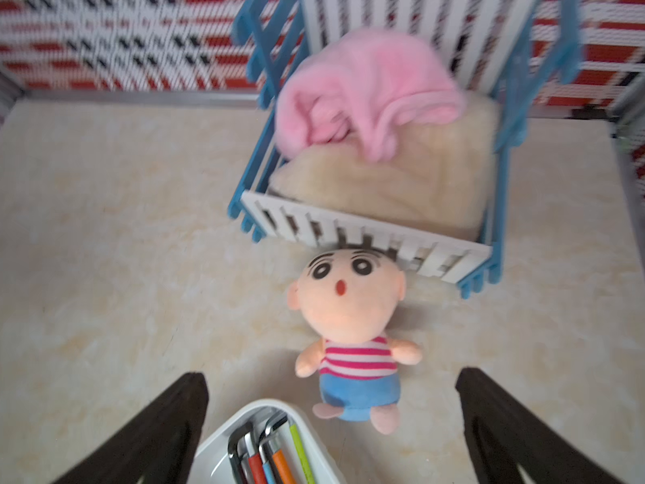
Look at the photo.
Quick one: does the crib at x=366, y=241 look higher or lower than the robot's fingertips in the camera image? higher
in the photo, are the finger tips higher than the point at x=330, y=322 no
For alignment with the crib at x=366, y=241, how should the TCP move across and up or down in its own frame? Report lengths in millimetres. 47 millimetres right, 58 millimetres down
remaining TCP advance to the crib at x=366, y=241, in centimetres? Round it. approximately 23 centimetres
